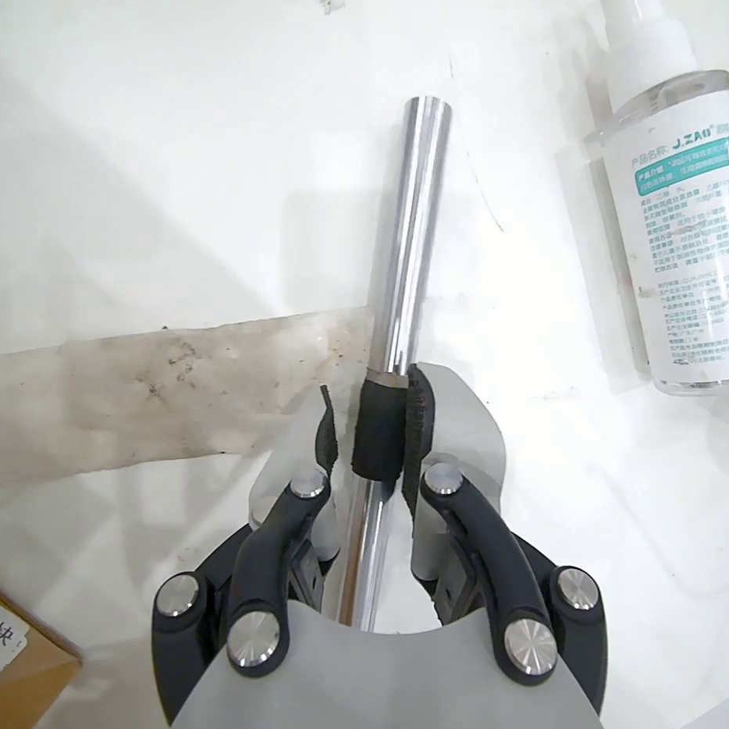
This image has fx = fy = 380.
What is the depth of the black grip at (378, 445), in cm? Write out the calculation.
Actual size ~ 3.1 cm
Opposite edges: (376, 480), (384, 386)
Size in the image = sqrt((384 - 376)**2 + (480 - 386)**2) = 94 px
Depth = focal length * actual size / size in the image = 380 * 3.1 / 94 = 12.5 cm
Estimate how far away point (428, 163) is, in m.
0.12
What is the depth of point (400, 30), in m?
0.12
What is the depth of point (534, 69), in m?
0.13
